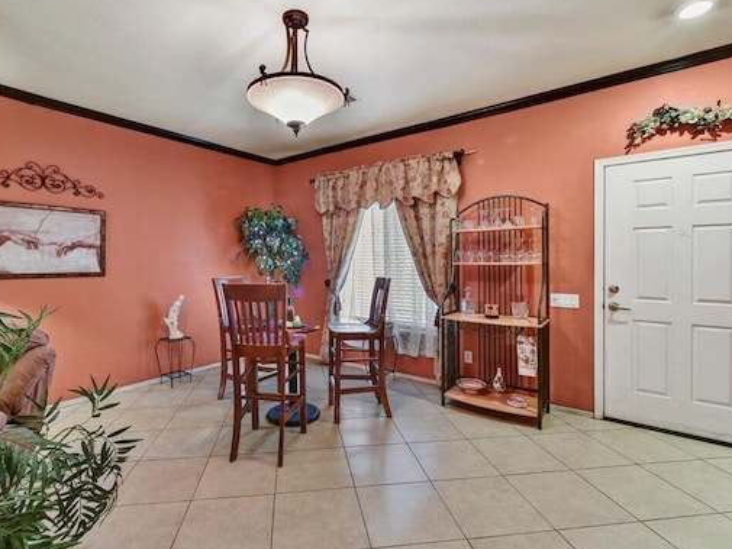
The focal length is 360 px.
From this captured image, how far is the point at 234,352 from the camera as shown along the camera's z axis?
2.47 m

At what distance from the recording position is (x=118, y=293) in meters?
3.39

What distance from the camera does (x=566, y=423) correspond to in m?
3.07

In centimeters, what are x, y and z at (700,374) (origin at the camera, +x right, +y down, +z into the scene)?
(233, 70, 280)

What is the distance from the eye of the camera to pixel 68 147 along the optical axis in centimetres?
302

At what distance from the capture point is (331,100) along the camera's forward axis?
6.94 ft

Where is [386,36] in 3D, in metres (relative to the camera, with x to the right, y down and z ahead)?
(0.12, -1.53, 2.30)

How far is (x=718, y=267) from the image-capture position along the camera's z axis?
107 inches

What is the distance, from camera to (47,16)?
6.19ft

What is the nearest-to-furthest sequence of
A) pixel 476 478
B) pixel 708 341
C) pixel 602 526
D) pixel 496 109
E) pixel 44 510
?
pixel 44 510
pixel 602 526
pixel 476 478
pixel 708 341
pixel 496 109

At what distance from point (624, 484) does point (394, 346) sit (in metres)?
2.23

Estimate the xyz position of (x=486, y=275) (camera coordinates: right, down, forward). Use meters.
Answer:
(1.11, 0.01, 3.56)

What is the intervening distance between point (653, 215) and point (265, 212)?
12.4 feet

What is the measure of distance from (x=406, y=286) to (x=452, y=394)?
1.25 meters

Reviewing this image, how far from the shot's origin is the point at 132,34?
6.85ft

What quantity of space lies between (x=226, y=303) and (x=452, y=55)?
92.5 inches

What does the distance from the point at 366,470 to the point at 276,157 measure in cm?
401

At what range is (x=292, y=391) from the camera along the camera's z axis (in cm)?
330

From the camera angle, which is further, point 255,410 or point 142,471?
point 255,410

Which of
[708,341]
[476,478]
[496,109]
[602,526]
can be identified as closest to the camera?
[602,526]

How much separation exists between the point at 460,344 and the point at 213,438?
93.5 inches

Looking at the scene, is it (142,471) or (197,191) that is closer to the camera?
(142,471)

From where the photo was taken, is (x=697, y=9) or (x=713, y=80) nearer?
(x=697, y=9)
